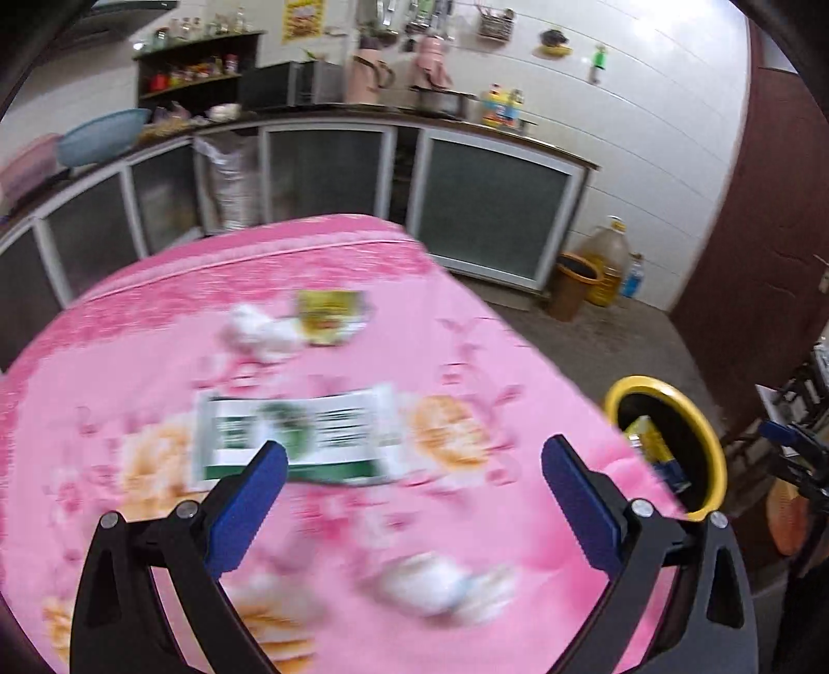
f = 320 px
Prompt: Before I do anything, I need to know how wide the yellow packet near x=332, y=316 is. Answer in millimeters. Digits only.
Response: 68

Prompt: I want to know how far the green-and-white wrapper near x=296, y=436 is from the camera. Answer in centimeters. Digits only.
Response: 23

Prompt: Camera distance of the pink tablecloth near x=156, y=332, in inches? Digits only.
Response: 12

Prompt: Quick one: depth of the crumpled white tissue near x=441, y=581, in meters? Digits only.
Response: 0.15

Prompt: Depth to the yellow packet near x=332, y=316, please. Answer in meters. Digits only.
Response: 0.33

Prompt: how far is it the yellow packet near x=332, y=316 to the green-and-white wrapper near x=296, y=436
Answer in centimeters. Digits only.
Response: 14

